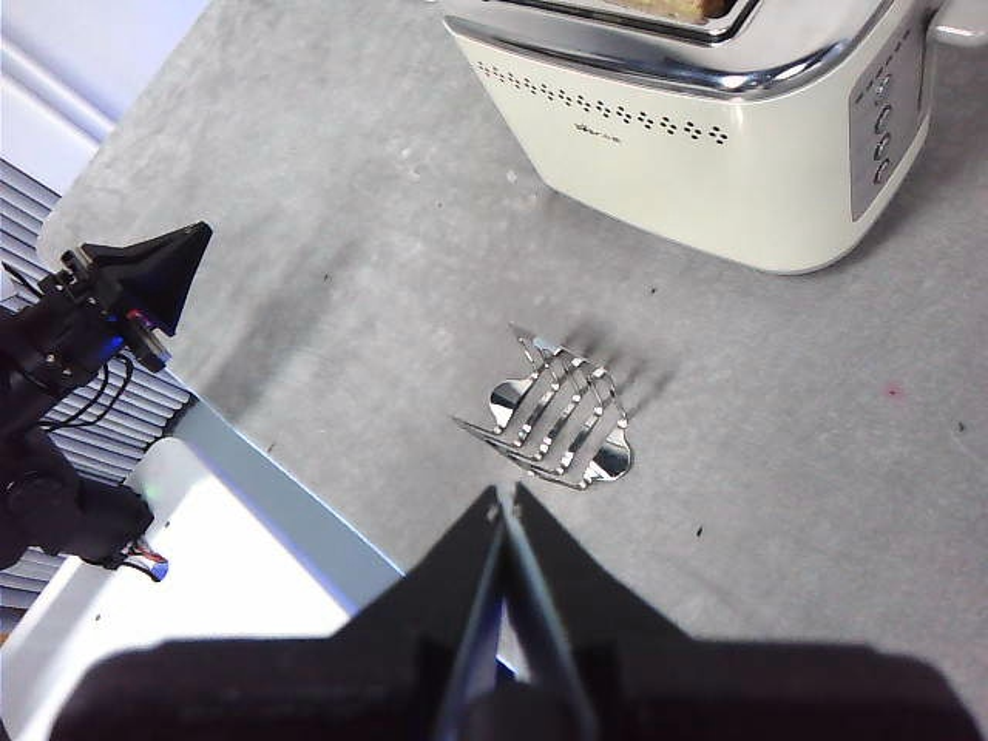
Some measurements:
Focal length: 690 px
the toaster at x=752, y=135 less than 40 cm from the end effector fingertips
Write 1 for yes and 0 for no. 1
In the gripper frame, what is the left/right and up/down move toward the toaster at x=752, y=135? right: 11.0 cm; up: 5.6 cm
